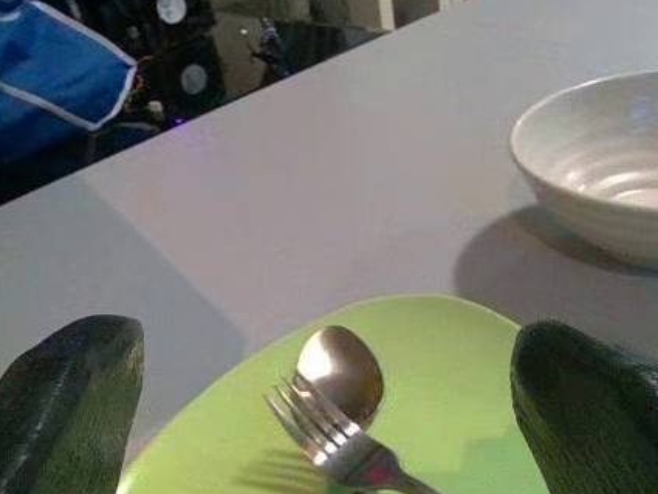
What's the z-distance of the spot at (x=616, y=296) from the camera (centimeters)? Reply in plain English. -> The depth of the spot at (x=616, y=296) is 32 centimetres.
What is the depth value of the spot at (x=657, y=118) (centimeters)? Reply in plain English. -> Relative to the camera, the spot at (x=657, y=118) sits at a depth of 38 centimetres.
How far is it from the spot at (x=657, y=118) over to the spot at (x=616, y=296) (centimeters)? Reply in plain English. -> The distance separating the spot at (x=657, y=118) and the spot at (x=616, y=296) is roughly 12 centimetres.
How much distance separates the camera from the spot at (x=401, y=488) (centimeters)? Reply in plain English. -> The camera sees the spot at (x=401, y=488) at a depth of 22 centimetres.
Please report the distance between the lens and the spot at (x=463, y=250). Use centimeters. Reply in plain English. -> The camera sees the spot at (x=463, y=250) at a depth of 37 centimetres.
From this vantage point, how far off is the spot at (x=34, y=92) (centimeters)? Reply in plain English. -> The z-distance from the camera to the spot at (x=34, y=92) is 70 centimetres.
Camera distance of the spot at (x=655, y=460) (centimeters)? Reply in plain English. -> The spot at (x=655, y=460) has a depth from the camera of 7 centimetres.
